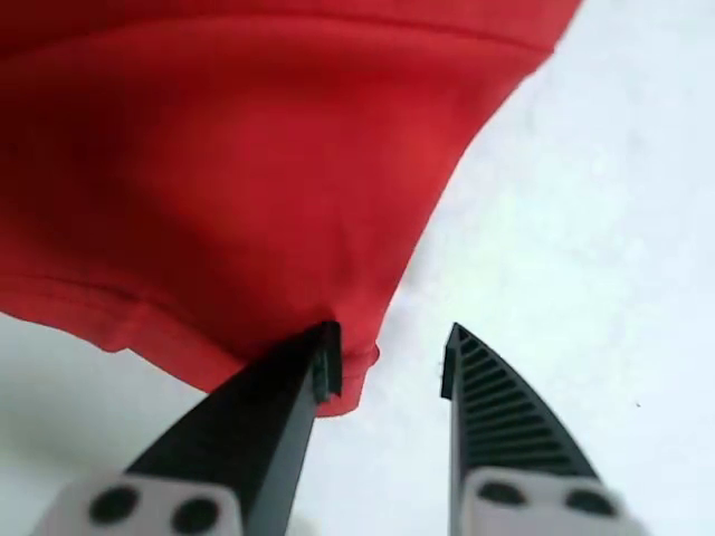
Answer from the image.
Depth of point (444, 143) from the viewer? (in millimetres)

Roughly 112 millimetres from the viewpoint.

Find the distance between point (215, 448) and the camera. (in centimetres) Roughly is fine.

Its depth is about 9 centimetres.

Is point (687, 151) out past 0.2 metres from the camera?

no

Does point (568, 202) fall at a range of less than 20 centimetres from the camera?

yes

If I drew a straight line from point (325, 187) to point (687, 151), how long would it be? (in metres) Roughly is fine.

Best guess: 0.08 metres.

